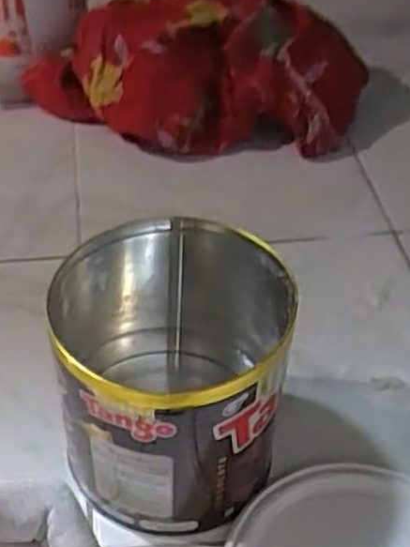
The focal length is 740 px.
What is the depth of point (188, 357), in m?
0.420
